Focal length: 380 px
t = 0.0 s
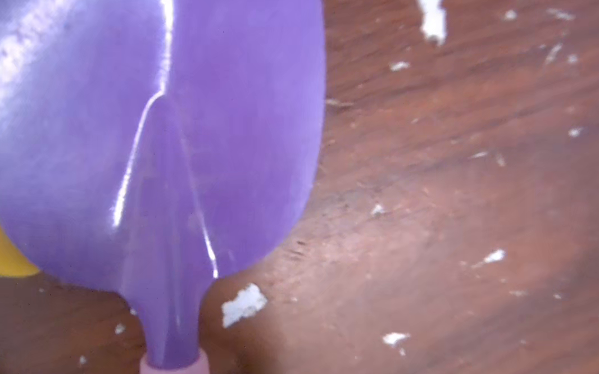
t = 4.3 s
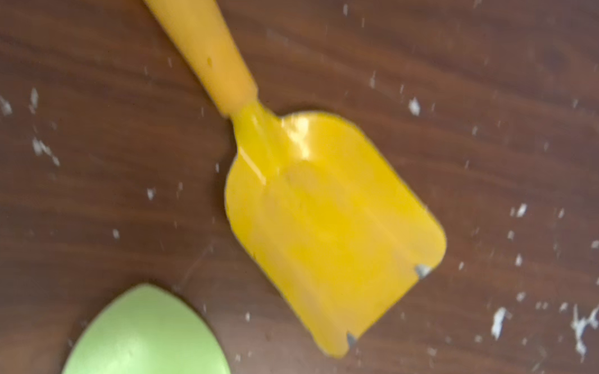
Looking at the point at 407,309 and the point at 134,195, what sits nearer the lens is the point at 134,195.
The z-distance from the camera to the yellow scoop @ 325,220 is 175 millimeters.
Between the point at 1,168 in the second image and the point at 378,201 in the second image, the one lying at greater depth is the point at 378,201 in the second image.
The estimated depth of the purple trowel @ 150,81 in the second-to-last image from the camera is 69 millimeters.
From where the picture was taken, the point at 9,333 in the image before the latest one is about 79 millimeters away.
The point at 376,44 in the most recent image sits 199 millimeters from the camera.
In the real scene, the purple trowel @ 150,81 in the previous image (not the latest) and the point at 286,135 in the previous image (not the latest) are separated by 30 millimeters, point to point.
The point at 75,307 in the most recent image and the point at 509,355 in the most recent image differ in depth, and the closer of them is the point at 75,307 in the most recent image.
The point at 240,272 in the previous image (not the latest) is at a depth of 98 millimeters.
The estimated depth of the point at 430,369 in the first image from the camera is 127 millimeters.
